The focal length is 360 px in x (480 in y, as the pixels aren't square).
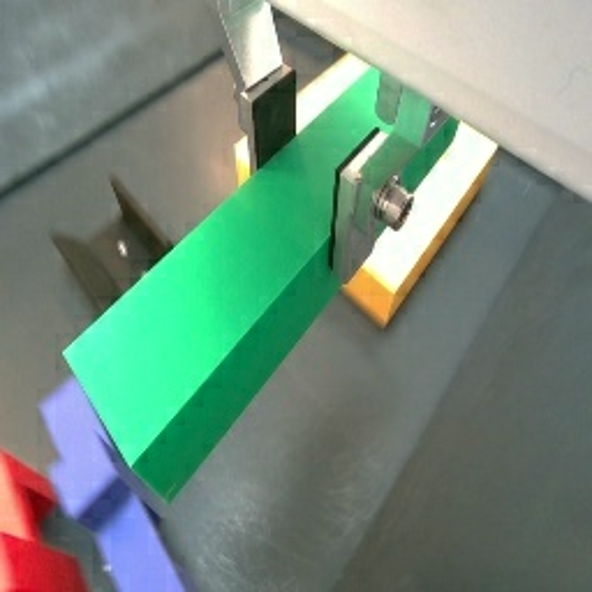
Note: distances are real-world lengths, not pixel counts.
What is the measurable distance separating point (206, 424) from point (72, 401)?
23.0cm

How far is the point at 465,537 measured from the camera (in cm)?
23.7

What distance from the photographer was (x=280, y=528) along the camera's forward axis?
30.1 cm

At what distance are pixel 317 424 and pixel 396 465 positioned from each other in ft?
0.25

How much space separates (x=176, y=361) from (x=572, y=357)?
1.040ft

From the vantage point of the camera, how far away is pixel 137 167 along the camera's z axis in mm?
505

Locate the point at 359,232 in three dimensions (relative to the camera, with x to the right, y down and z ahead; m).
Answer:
(0.023, -0.015, 0.116)

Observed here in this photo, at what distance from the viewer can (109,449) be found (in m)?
0.25

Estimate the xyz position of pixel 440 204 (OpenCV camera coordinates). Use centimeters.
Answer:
(16.5, -7.5, 39.2)

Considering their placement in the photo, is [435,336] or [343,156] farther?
[435,336]

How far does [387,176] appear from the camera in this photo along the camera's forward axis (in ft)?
0.34

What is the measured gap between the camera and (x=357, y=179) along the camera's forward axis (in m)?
0.10

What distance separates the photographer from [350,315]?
39.4 centimetres

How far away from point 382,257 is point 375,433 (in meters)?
0.13

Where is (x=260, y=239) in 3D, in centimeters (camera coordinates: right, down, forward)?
(-0.9, -1.4, 11.6)

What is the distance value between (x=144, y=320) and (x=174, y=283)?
12 millimetres

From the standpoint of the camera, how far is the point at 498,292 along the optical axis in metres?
0.41

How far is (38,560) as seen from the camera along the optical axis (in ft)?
0.77

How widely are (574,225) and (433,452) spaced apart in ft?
0.89

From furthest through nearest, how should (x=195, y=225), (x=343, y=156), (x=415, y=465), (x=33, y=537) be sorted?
(x=195, y=225)
(x=415, y=465)
(x=33, y=537)
(x=343, y=156)

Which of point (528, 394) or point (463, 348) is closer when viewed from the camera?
point (528, 394)

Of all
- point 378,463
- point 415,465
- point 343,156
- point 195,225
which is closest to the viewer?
point 343,156

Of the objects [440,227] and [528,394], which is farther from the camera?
[440,227]
